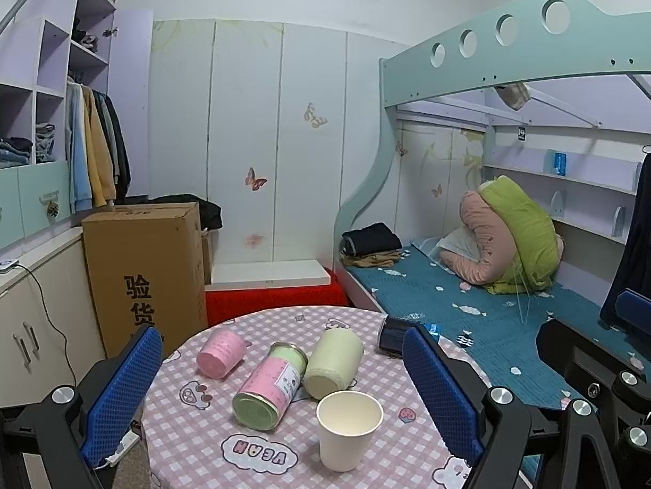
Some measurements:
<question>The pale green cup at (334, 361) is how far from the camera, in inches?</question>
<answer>approximately 17.8 in</answer>
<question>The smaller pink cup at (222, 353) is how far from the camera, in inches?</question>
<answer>approximately 19.6 in</answer>
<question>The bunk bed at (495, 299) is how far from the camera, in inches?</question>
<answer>approximately 52.9 in</answer>
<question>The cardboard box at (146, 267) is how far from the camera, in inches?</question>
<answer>approximately 46.4 in</answer>
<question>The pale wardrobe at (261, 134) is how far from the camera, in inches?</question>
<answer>approximately 72.2 in</answer>
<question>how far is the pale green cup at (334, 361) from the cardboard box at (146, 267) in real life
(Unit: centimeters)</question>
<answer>approximately 94.2 cm</answer>
